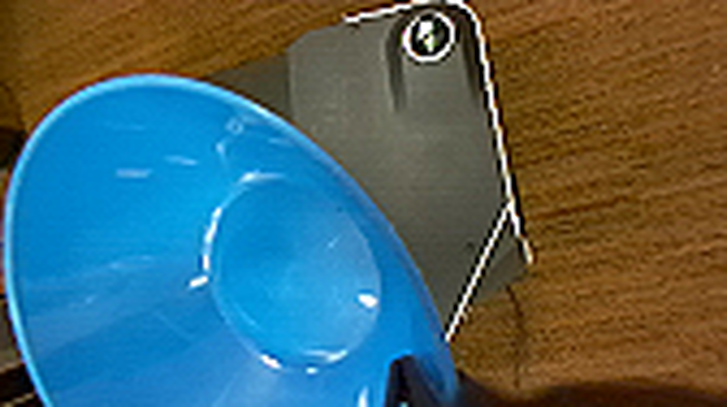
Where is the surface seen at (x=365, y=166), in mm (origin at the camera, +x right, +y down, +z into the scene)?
(4, -43, 461)

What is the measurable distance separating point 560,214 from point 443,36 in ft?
1.166

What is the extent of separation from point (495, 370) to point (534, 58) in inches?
21.69

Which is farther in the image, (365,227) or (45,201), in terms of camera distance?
(45,201)

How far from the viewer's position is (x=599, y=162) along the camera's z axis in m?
0.612

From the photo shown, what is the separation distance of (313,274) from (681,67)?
696 mm

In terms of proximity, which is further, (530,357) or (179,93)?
(530,357)

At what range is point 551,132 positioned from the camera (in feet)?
2.074

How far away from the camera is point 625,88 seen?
61.3cm

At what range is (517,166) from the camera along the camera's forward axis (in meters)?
0.639

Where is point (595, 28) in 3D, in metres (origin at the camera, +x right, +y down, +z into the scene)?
(0.367, -0.278, 0.617)

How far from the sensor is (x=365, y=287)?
0.160 metres

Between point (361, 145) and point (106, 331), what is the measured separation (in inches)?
13.43

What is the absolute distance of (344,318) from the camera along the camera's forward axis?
0.169 meters

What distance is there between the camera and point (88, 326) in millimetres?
165

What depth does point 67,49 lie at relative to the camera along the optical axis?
36.37 inches

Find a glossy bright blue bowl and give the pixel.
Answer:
(205, 270)

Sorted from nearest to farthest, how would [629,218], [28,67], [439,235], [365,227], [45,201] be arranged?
[365,227], [45,201], [439,235], [629,218], [28,67]
